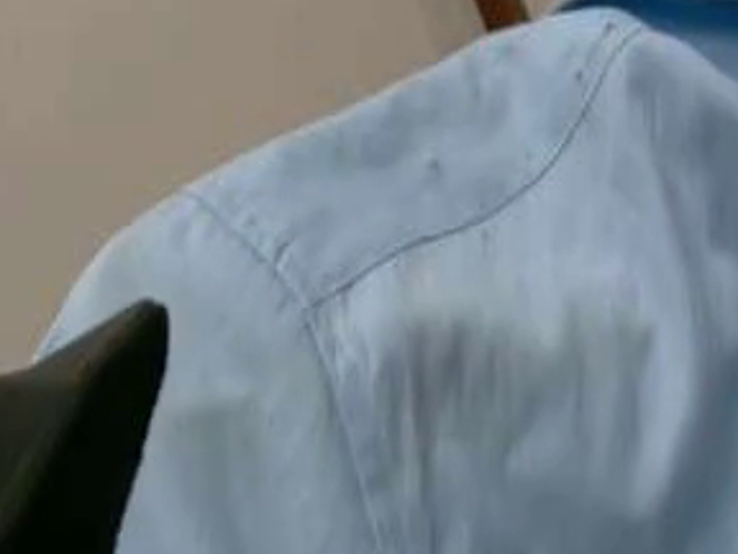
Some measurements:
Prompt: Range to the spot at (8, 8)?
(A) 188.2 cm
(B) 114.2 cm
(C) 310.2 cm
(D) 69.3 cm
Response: (D)

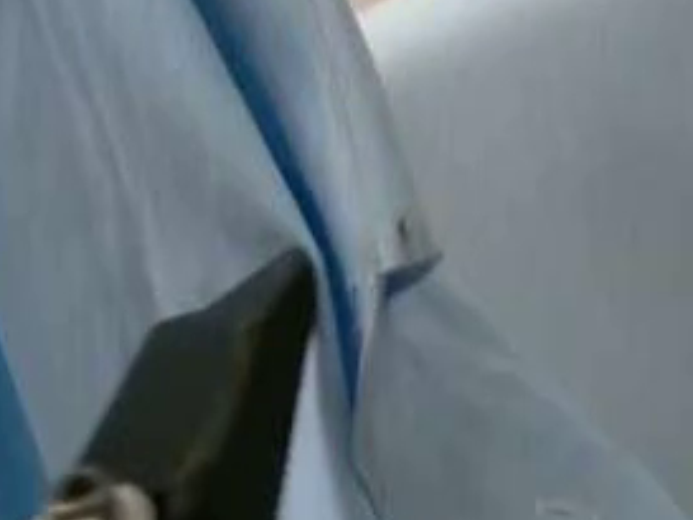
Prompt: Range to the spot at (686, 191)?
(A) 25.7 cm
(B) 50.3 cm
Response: (B)

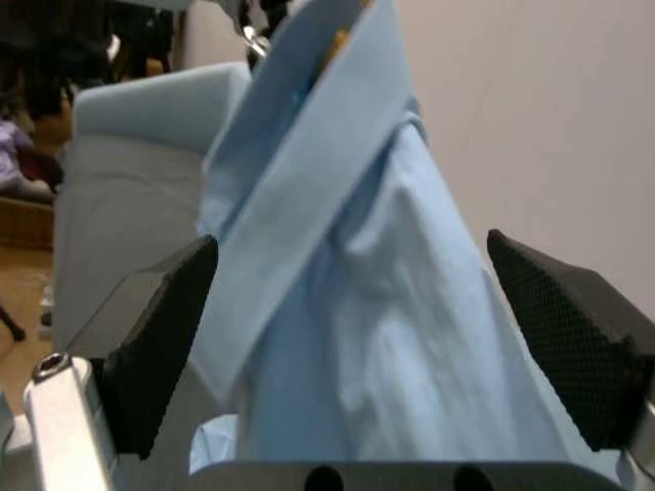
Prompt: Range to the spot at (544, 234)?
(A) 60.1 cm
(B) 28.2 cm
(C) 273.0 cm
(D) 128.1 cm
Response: (A)

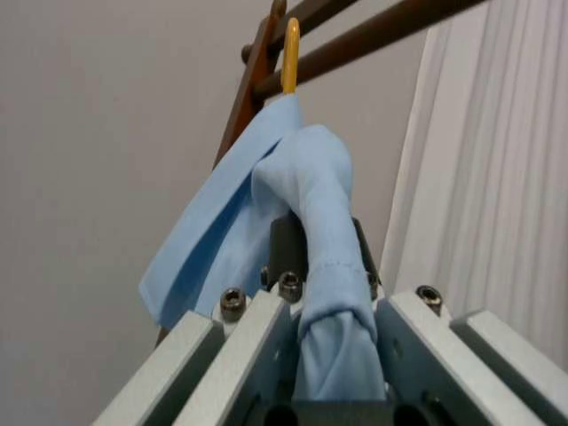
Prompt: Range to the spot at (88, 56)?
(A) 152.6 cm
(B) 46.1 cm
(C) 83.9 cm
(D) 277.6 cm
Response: (B)

